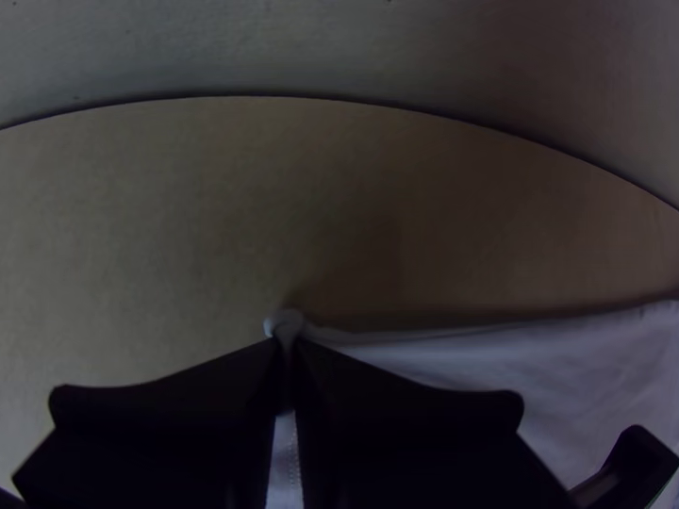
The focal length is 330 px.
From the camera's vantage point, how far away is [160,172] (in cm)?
12.5

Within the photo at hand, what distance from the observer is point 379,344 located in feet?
0.397

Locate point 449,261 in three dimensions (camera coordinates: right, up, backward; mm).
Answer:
(48, -3, -135)

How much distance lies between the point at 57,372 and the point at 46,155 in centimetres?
11.8

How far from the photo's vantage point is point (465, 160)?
0.149 meters

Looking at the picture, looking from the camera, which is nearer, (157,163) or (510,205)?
(157,163)

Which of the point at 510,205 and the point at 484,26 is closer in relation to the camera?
the point at 484,26

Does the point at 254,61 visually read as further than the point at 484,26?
Yes

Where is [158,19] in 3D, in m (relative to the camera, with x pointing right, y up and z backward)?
(-0.075, 0.108, -0.100)

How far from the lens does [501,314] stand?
0.439ft

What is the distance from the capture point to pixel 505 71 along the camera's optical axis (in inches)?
5.25

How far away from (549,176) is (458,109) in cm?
6.7

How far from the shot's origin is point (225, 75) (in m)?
0.144

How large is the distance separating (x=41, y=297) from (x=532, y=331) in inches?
9.10

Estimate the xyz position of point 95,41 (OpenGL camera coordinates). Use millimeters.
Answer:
(-114, 108, -100)

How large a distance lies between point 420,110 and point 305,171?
3.40 inches

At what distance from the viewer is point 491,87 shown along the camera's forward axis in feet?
0.479

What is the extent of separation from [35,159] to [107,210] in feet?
0.239

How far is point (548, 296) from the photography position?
0.462 feet

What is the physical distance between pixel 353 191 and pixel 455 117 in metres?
0.094
